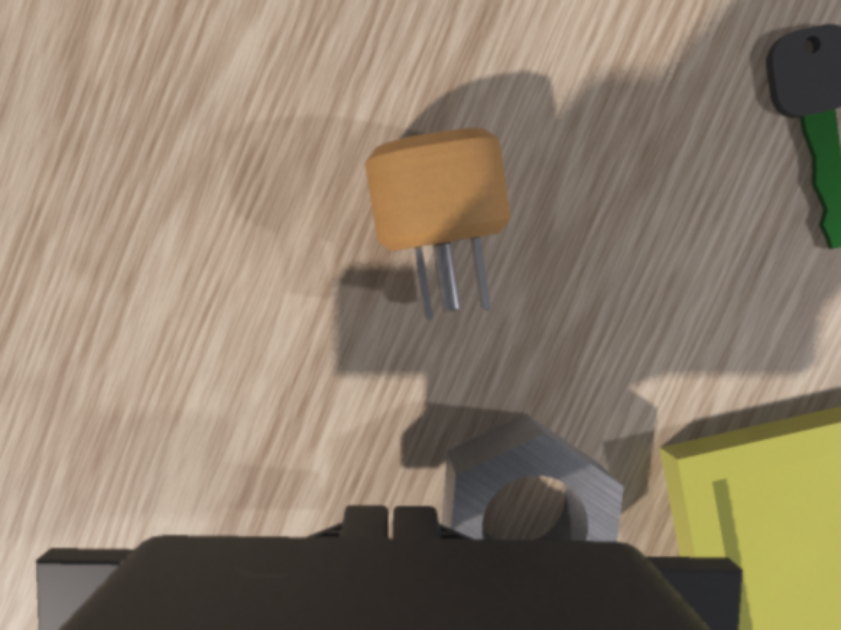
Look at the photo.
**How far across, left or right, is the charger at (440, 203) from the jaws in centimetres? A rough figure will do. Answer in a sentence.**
The sideways correction needed to align the end effector with the charger at (440, 203) is 1 cm to the right.

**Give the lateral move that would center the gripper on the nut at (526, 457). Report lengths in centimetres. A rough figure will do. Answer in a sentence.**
For the fingers to line up with the nut at (526, 457), the hand should shift 3 cm to the right.

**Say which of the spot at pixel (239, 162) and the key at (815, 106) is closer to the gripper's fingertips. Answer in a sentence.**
Out of the spot at pixel (239, 162) and the key at (815, 106), the TCP is closer to the spot at pixel (239, 162).

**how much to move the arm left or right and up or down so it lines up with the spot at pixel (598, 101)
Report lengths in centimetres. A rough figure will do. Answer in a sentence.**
In the plane at right angles to the fingers, the tool must move to align with the spot at pixel (598, 101) by 5 cm to the right and 10 cm up.

